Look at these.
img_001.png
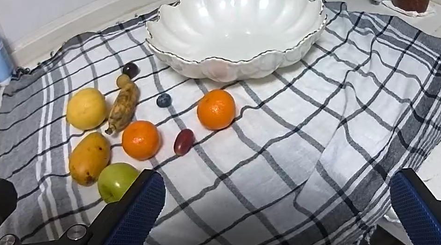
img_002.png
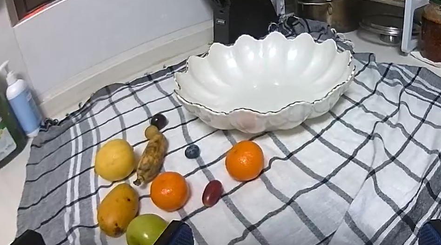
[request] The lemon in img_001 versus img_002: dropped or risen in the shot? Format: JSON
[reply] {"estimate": "risen"}
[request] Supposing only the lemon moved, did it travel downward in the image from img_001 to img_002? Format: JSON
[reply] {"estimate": "yes"}
